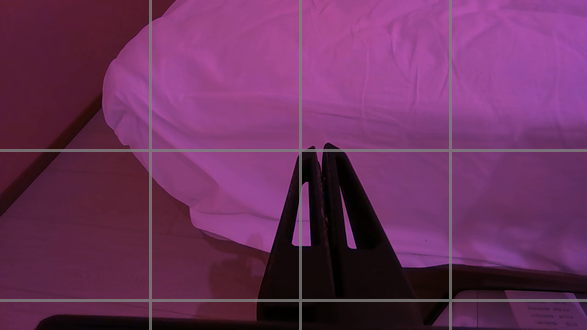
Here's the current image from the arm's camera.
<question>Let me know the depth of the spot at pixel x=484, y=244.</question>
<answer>0.427 m.</answer>
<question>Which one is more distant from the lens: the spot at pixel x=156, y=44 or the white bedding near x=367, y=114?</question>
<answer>The spot at pixel x=156, y=44.</answer>
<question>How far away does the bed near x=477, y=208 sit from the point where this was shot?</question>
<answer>0.389 m.</answer>
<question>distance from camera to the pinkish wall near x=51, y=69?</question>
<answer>1.073 m.</answer>
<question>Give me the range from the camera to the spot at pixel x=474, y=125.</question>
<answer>0.313 m.</answer>
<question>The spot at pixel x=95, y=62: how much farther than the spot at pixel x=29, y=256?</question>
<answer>0.391 m.</answer>
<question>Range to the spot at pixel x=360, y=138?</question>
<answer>0.345 m.</answer>
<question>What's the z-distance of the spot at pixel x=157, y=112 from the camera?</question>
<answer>0.381 m.</answer>
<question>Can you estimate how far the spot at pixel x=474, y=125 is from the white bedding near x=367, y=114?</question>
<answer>0.111 m.</answer>
